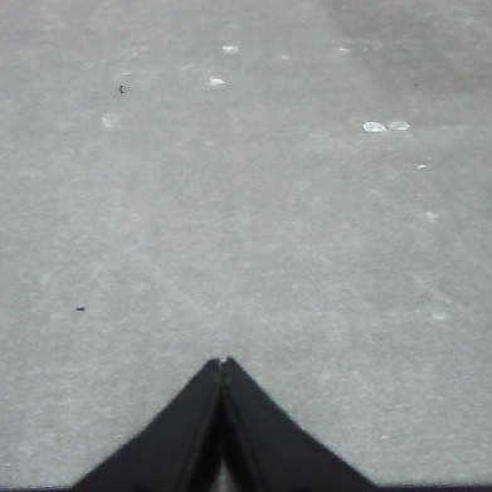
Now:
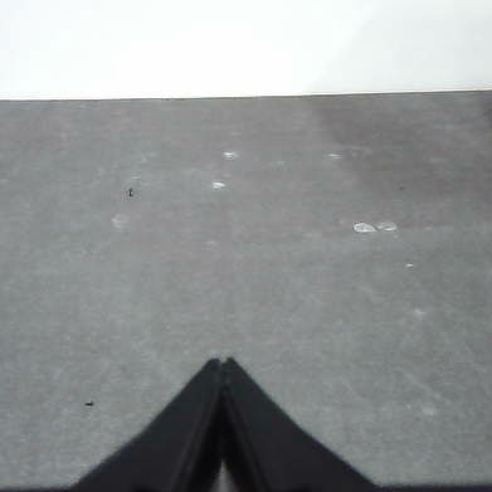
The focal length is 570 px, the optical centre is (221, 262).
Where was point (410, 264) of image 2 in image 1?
[423, 165]
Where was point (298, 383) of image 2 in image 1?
[302, 288]
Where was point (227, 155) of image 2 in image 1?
[226, 49]
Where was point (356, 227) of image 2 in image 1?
[366, 126]
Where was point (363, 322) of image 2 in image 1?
[371, 226]
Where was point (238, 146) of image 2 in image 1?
[238, 39]
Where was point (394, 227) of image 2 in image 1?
[406, 126]
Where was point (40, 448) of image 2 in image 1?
[29, 353]
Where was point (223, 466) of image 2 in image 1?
on the gripper
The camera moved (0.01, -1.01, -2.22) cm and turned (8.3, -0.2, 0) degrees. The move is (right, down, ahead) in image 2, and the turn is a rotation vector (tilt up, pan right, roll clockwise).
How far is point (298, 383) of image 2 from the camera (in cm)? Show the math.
In image 1: (302, 288)
Lens distortion: small
Without the rotation = (302, 288) rotated by (-8.3, 0.2, 0) degrees = (305, 372)
Shift in y = 372 - 383 = -11 px
Pixels from centre = 372 - 262 = 110 px
Depth = (focal length × move down - pixels from centre × move ahead) / shift = (570 × (-1.01) - 110 × (-2.22)) / (-11) = (-575.7 - (-244.2)) / (-11) = -331.5 / (-11) = 30.1 cm
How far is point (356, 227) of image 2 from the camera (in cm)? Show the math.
In image 1: (366, 126)
Lens distortion: small
Without the rotation = (366, 126) rotated by (-8.3, 0.2, 0) degrees = (365, 211)
Shift in y = 211 - 227 = -16 px
Pixels from centre = 211 - 262 = -51 px
Depth = (focal length × move down - pixels from centre × move ahead) / shift = (570 × (-1.01) - (-51) × (-2.22)) / (-16) = (-575.7 - 113.22) / (-16) = -688.92 / (-16) = 43.1 cm
